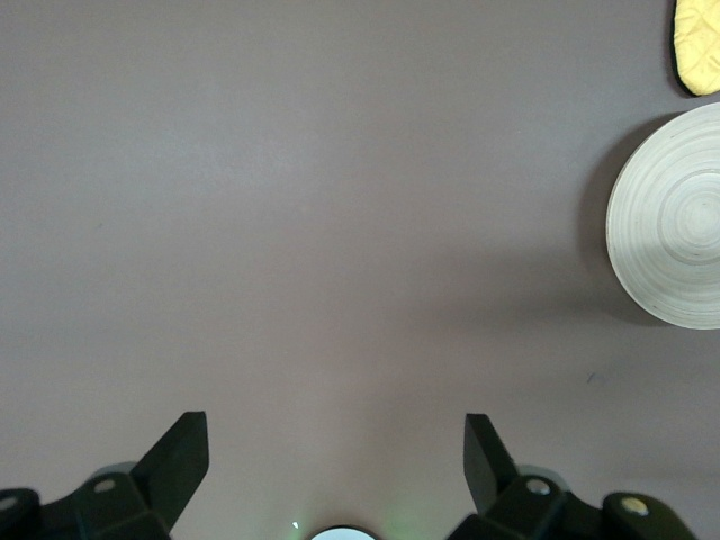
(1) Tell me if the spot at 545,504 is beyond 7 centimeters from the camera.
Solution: yes
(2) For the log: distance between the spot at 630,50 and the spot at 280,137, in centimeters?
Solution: 48.1
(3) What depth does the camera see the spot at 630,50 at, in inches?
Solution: 22.6
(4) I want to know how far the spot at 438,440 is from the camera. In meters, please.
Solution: 0.674
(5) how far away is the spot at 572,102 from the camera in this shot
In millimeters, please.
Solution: 586
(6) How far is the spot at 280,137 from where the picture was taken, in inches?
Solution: 23.4
